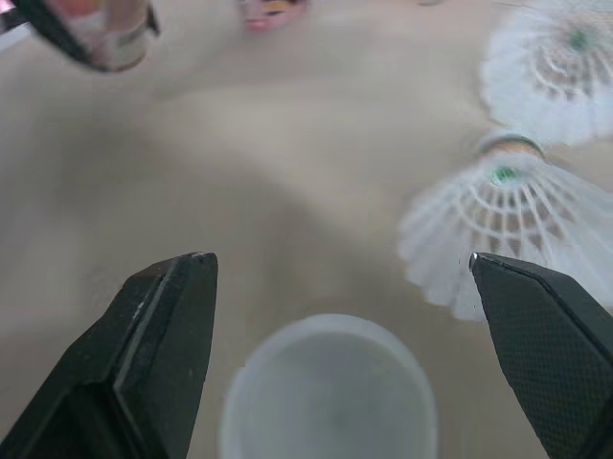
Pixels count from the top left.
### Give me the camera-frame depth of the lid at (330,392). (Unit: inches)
4.9

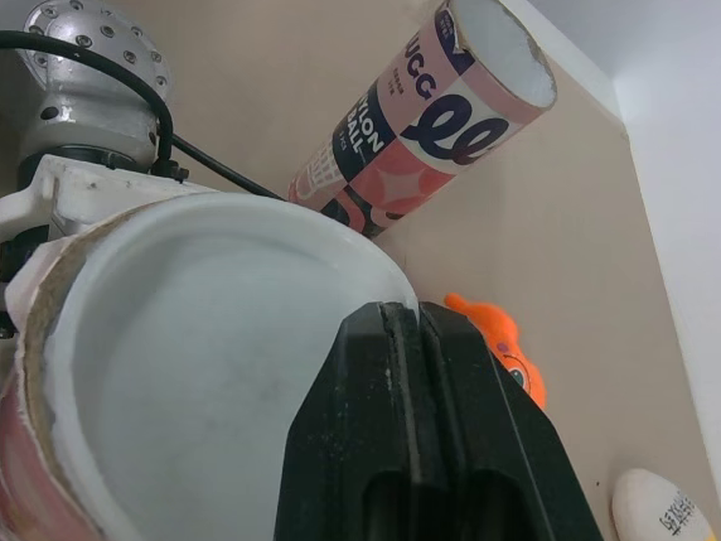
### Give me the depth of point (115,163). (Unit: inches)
7.7

